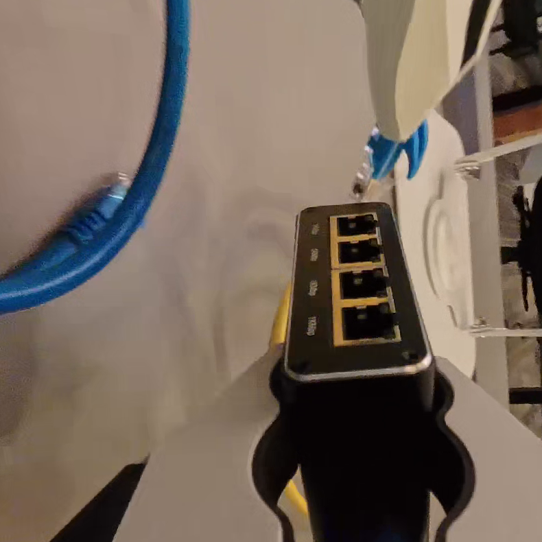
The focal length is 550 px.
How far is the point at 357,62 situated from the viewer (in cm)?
38.2

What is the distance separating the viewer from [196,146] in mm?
247

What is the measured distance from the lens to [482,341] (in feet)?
1.855

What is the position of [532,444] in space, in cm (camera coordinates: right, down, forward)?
(4.6, 3.0, 8.8)

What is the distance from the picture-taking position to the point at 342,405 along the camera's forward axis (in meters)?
0.098

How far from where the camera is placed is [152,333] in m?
0.211

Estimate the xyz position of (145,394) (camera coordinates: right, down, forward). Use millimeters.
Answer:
(-44, 46, 201)

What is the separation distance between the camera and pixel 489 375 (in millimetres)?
576

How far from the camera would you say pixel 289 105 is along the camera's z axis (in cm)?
30.9

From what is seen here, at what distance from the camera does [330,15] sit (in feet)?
1.174

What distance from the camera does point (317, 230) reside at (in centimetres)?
15.2
